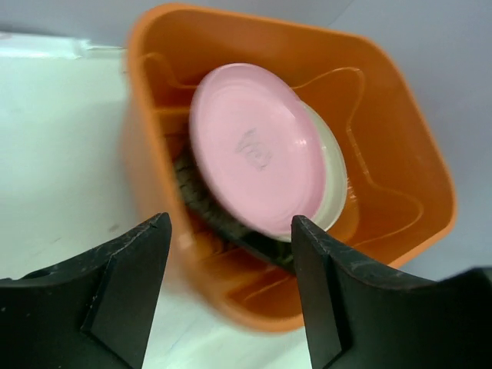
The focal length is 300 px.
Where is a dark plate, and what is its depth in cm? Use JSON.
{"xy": [201, 193], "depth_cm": 28.8}
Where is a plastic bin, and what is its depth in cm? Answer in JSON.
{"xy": [388, 131], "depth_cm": 43.3}
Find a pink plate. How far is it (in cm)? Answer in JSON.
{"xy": [250, 147], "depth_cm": 32.8}
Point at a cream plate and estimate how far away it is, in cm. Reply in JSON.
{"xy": [330, 164], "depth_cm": 39.2}
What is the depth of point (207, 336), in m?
0.337
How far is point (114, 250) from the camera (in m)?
0.096
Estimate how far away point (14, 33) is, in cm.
34.9
